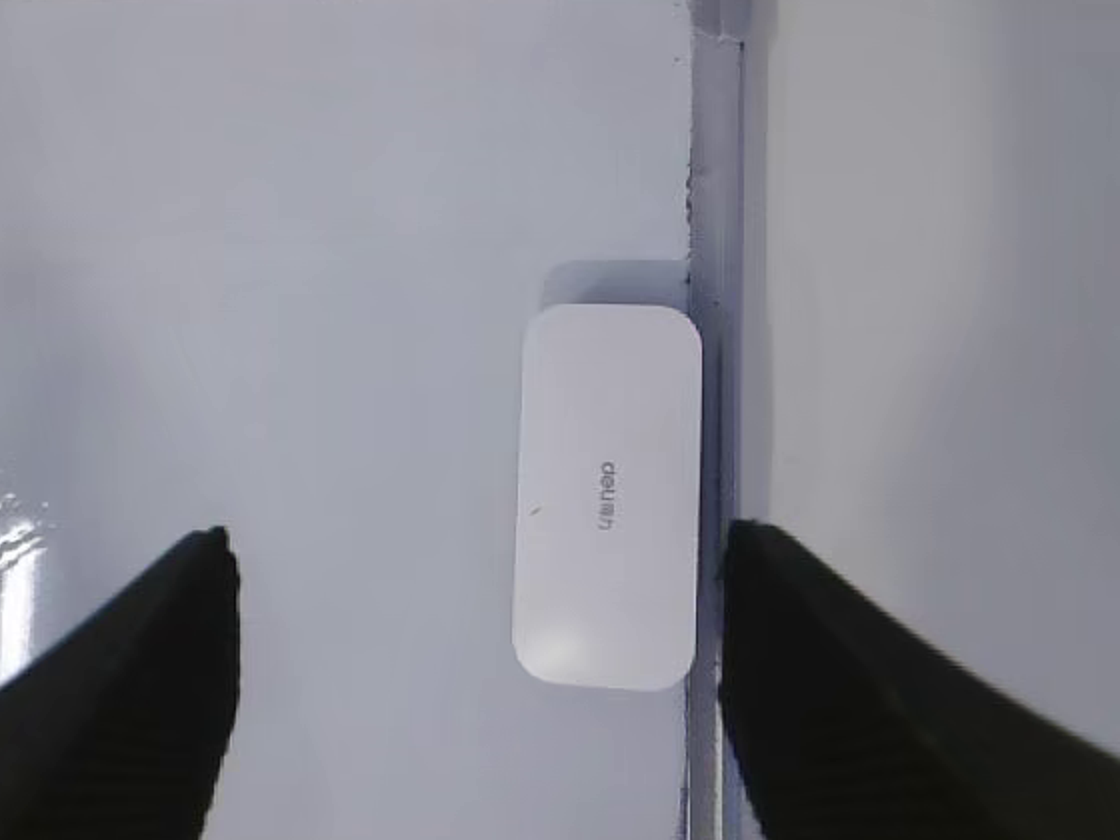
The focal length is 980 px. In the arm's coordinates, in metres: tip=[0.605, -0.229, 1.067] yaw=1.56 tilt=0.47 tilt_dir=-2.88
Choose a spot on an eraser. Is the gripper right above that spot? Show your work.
Eraser: pixel (611, 499)
Going straight down, the gripper lands at: (547, 470)
Offset right in the picture ≈ 0.021 m
Offset up in the picture ≈ -0.010 m
Picture right, in the arm's axes = (cos(yaw), sin(yaw)) = (cos(1.56), sin(1.56)) = (0.011, 1.000)
Picture up, in the arm's axes = (-sin(yaw), cos(yaw)) = (-1.000, 0.011)
Move = offset right × picture right + offset up × picture up = 0.021 × (0.011, 1.000) + (-0.010) × (-1.000, 0.011) = (0.010, 0.021) m
Goal = tip + move = (0.605, -0.229) + (0.010, 0.021) = (0.615, -0.208) m
Length of the move = √(0.010² + 0.021²) = 0.023 m
Lined up (within 0.02 m)? 0.023 ≥ 0.02, so no
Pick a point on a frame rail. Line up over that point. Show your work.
Frame rail: pixel (715, 241)
Going straight down, the gripper lands at: (547, 470)
Offset right in the picture ≈ 0.060 m
Offset up in the picture ≈ 0.082 m
Picture right, in the arm's axes = (cos(yaw), sin(yaw)) = (cos(1.56), sin(1.56)) = (0.011, 1.000)
Picture up, in the arm's axes = (-sin(yaw), cos(yaw)) = (-1.000, 0.011)
Move = offset right × picture right + offset up × picture up = 0.060 × (0.011, 1.000) + 0.082 × (-1.000, 0.011) = (-0.081, 0.061) m
Goal = tip + move = (0.605, -0.229) + (-0.081, 0.061) = (0.524, -0.168) m
Length of the move = √((-0.081)² + 0.061²) = 0.101 m
Lined up to begin with (within 0.02 m)? 0.101 ≥ 0.02, so no
